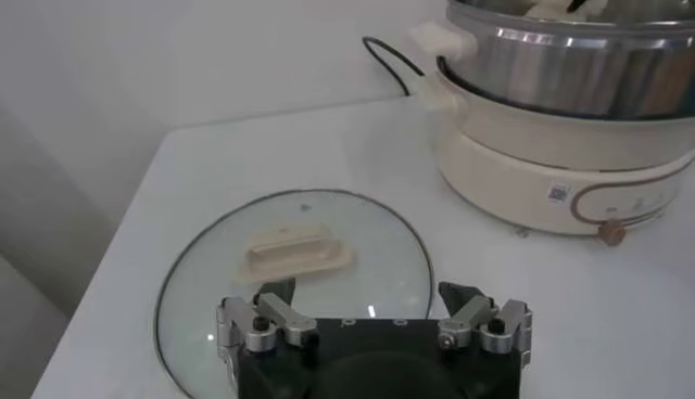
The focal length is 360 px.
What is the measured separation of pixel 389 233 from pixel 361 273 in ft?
0.209

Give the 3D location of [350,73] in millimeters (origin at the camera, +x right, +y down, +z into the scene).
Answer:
(4, -237, 640)

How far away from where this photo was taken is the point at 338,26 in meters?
0.587

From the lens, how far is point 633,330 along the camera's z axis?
310mm

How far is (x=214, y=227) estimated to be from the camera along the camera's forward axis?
17.14 inches

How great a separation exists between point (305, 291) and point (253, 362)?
0.216 m

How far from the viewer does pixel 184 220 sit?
1.499 feet

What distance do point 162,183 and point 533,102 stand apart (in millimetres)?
488

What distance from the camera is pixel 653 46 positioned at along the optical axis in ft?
0.850

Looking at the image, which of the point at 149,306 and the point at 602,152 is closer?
the point at 602,152

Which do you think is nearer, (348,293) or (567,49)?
(567,49)

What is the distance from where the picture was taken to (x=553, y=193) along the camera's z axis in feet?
1.160

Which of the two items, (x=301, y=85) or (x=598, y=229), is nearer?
(x=598, y=229)

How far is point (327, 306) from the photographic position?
343 mm

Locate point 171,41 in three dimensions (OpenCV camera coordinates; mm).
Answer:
(-277, -256, 556)

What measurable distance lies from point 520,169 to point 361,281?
7.67 inches

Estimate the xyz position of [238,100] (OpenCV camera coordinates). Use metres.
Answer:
(-0.194, -0.186, 0.632)

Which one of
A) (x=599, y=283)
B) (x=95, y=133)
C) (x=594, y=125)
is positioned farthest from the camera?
(x=95, y=133)

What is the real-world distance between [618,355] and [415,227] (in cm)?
21.7

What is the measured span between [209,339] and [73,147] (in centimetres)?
52.1

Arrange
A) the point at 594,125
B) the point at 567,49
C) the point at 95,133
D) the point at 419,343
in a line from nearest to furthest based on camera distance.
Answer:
the point at 419,343, the point at 567,49, the point at 594,125, the point at 95,133

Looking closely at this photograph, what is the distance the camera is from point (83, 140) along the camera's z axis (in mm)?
621

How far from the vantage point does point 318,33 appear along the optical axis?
58.8cm
